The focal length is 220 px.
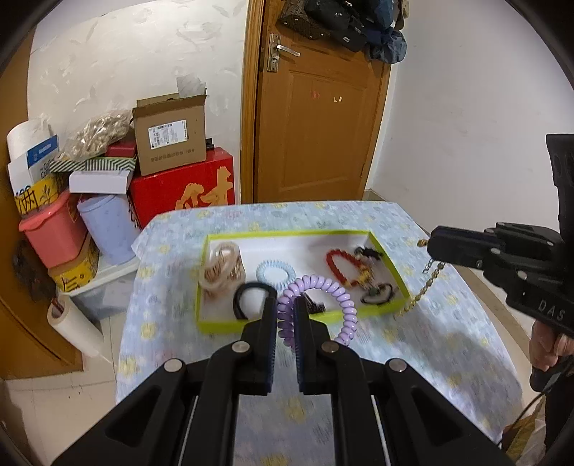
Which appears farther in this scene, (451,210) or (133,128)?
(451,210)

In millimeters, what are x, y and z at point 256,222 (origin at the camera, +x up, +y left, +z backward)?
(45, 53, -418)

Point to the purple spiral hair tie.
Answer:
[319, 305]

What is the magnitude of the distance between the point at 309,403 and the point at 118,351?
0.834 m

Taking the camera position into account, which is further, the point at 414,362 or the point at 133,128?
the point at 133,128

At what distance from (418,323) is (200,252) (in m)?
0.361

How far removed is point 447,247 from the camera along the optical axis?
0.114 meters

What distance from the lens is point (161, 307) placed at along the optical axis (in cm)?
26.0

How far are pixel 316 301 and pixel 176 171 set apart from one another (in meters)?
0.649

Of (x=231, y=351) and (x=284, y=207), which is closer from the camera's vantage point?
(x=231, y=351)

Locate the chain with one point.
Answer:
(429, 281)

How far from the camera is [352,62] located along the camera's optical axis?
80.9cm

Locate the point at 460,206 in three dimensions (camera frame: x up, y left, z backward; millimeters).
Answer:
(218, -959, -905)

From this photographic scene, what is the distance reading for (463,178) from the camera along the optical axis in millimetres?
841

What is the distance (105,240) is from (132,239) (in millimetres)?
106

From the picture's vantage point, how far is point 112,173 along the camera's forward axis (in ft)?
1.580

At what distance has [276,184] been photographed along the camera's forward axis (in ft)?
3.592

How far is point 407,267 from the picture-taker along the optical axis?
1.170 ft

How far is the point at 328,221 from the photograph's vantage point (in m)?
0.440
